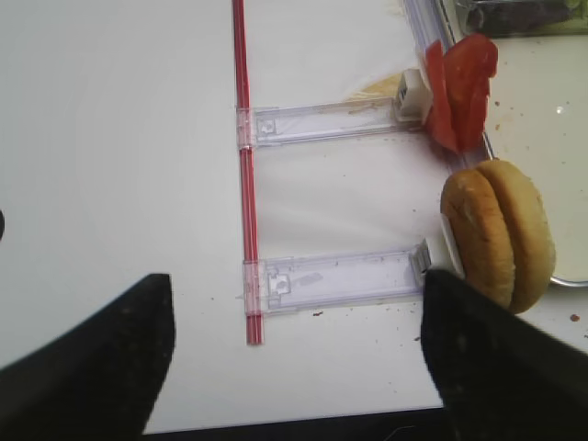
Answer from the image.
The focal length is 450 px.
What is the direct line distance between the surface at x=280, y=227 and the bun halves located at x=501, y=234 in cm? Answer: approx. 15.9 cm
Need depth of the bun halves located at x=501, y=234 from the camera. (in cm) Answer: approx. 23.4 cm
Is the surface at x=349, y=212 nearer the camera than the surface at x=412, y=49 is? (yes/no) Answer: yes
How far does the camera sit from the surface at x=414, y=14 in cm? Answer: approx. 42.5 cm
If I drew a straight line from the surface at x=349, y=212 to the surface at x=217, y=201, how long would it be in cm? Answer: approx. 10.4 cm
From the camera, how far is the surface at x=280, y=227 in cm? Answer: approx. 34.1 cm
distance from camera to the surface at x=129, y=220 in cm? Answer: approx. 35.1 cm
